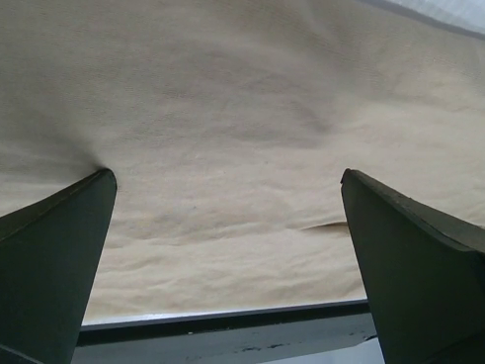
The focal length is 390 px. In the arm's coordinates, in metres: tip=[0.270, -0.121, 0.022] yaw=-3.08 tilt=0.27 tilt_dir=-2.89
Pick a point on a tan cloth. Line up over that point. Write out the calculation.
Tan cloth: pixel (209, 107)
Going straight down, the gripper lands at: (208, 150)
Gap right in the image ≈ 0.001 m
Gap up in the image ≈ 0.024 m
Image right, in the arm's axes = (cos(yaw), sin(yaw)) = (cos(-3.08), sin(-3.08)) = (-0.998, -0.062)
Image up, in the arm's axes = (-sin(yaw), cos(yaw)) = (0.062, -0.998)
Move = gap right × image right + gap up × image up = 0.001 × (-0.998, -0.062) + 0.024 × (0.062, -0.998) = (0.000, -0.024) m
Goal = tip + move = (0.270, -0.121) + (0.000, -0.024) = (0.270, -0.145) m
Length of the move = √(0.000² + (-0.024)²) = 0.024 m
Lined up already (within 0.02 m)? 0.024 ≥ 0.02, so no
